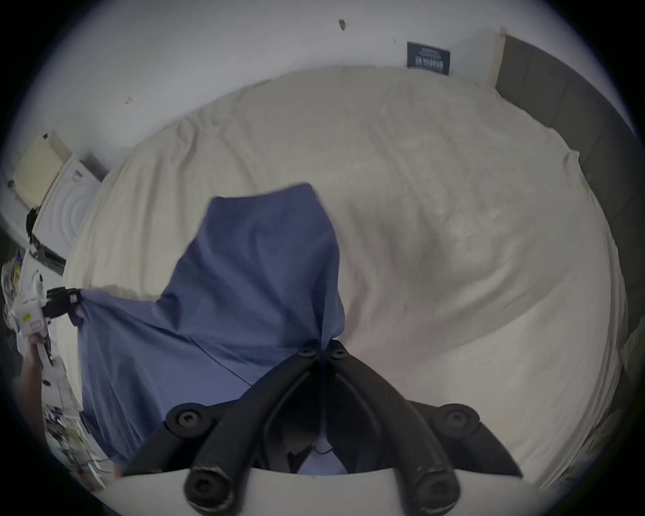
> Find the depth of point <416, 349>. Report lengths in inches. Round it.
Estimated at 5in.
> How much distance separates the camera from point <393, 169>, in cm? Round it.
Maybe 18cm.
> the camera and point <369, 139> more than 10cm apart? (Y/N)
Y
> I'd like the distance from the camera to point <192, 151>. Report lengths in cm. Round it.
29cm.
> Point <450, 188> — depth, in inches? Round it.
Somewhere near 6in.
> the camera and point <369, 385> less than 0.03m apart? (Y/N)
N
